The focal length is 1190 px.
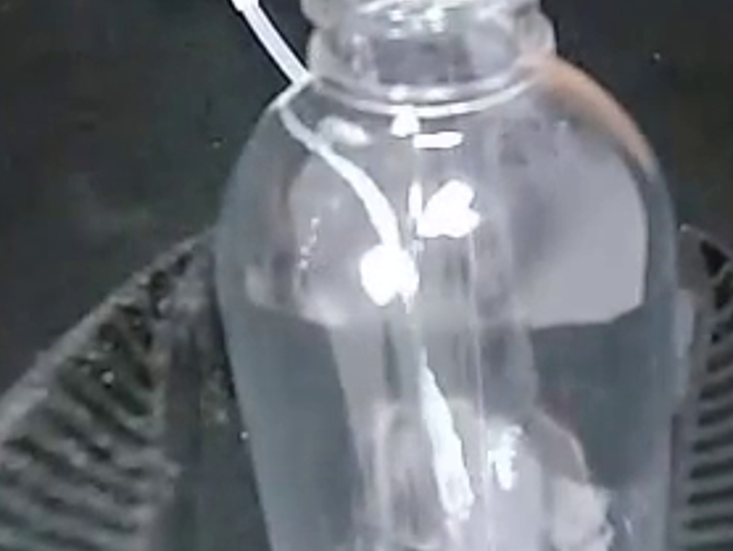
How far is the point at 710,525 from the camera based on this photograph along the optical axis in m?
0.093

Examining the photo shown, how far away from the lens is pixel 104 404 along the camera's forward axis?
108 millimetres

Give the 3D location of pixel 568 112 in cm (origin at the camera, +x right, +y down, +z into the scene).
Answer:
(2.0, -1.6, 11.4)

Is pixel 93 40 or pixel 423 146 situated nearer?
pixel 423 146

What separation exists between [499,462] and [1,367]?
13.1cm

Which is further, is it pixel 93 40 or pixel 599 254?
pixel 93 40

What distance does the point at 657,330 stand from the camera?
116mm

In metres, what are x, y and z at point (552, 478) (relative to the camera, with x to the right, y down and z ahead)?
(0.017, 0.019, 0.115)

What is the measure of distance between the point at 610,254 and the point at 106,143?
126 mm

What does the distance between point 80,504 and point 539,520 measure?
0.043 m

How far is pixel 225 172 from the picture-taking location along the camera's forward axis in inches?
8.56

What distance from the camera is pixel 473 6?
10.5 centimetres

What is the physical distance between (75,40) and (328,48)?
0.116m

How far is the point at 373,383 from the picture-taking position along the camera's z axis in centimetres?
11.2

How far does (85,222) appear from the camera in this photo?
0.714 feet

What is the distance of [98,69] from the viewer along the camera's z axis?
0.214m

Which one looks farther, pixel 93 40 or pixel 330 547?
pixel 93 40
